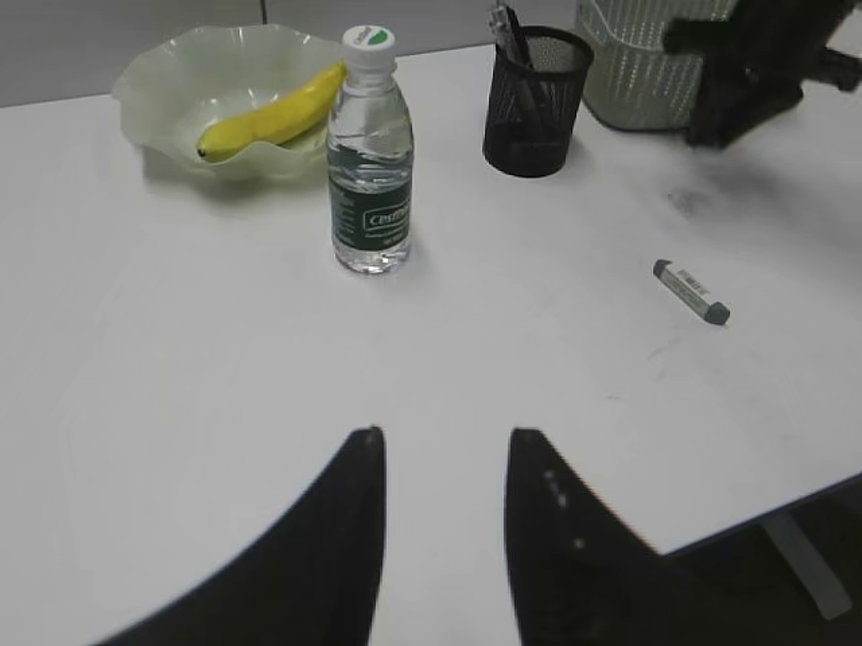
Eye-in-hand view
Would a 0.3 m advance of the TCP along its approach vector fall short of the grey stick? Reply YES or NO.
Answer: YES
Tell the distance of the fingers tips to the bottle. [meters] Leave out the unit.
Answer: 0.332
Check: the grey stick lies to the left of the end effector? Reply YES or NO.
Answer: NO
